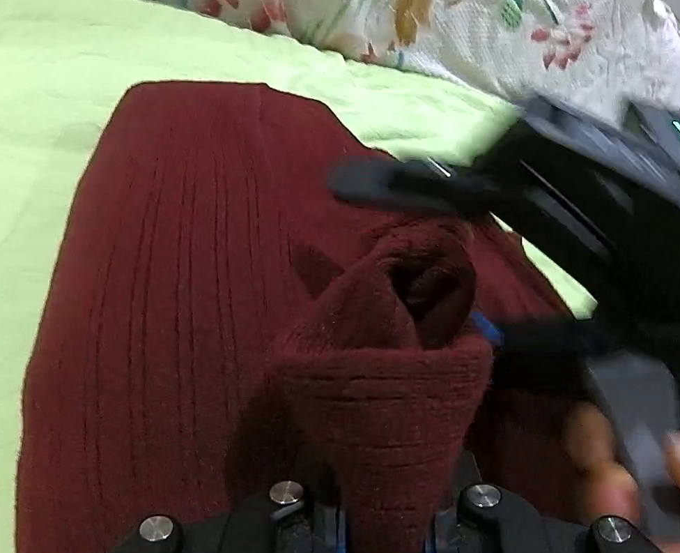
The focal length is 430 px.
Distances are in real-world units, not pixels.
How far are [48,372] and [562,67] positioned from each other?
67.4 centimetres

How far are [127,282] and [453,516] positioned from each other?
0.461 ft

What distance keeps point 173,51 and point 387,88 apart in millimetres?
220

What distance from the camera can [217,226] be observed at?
0.615 ft

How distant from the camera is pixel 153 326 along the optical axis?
149 mm

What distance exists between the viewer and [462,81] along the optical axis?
0.49 metres

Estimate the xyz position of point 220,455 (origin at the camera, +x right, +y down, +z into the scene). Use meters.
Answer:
(-0.041, 0.059, 0.132)

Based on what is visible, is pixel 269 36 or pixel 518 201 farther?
pixel 269 36

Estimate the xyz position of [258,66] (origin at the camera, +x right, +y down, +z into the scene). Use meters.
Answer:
(-0.075, -0.186, 0.346)

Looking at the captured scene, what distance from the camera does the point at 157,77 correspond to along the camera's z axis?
282mm

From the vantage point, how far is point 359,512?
7.2 centimetres

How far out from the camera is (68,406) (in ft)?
0.38

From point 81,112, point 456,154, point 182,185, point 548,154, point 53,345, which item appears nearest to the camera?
point 548,154

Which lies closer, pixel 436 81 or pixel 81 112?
pixel 81 112

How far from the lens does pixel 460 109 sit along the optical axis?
0.45 m

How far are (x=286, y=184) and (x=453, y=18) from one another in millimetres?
378

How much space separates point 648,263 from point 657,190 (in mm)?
23

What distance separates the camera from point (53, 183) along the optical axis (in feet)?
0.66

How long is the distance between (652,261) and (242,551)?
120 mm

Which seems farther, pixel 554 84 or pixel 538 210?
pixel 554 84

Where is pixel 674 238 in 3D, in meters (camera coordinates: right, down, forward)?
(0.086, -0.011, 0.086)

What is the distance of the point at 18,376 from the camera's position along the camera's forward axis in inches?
5.40

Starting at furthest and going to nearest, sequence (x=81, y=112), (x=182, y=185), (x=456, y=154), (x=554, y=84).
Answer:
(x=554, y=84) > (x=456, y=154) > (x=81, y=112) > (x=182, y=185)
